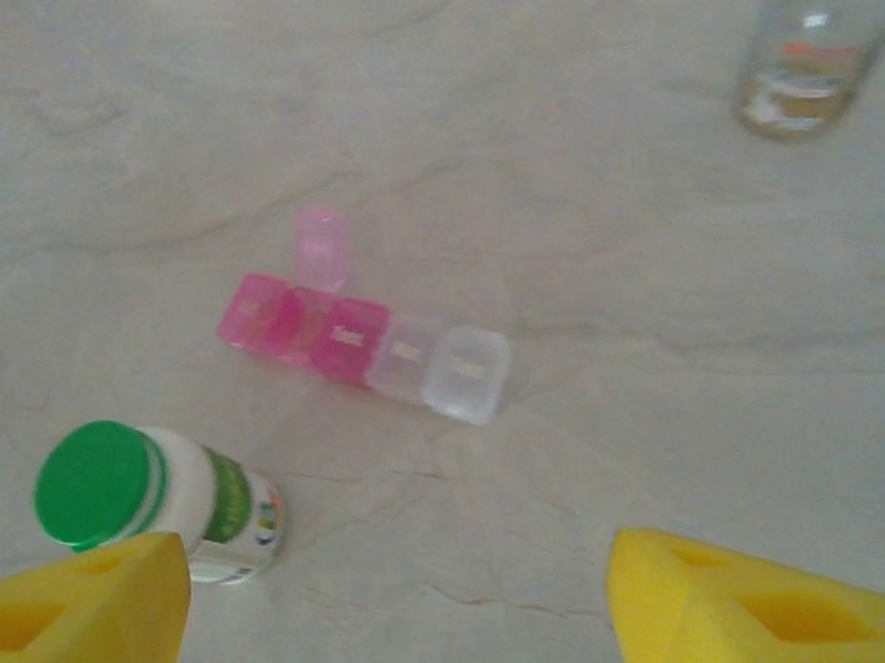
Scanning the photo from its right edge to its left, does the centre come after or before the green cap @ [91, 484]? Answer: before
If the gripper's lateral error is its position minus the green cap @ [91, 484]'s, with rightward positive in the camera view, is that error negative or positive? Answer: positive
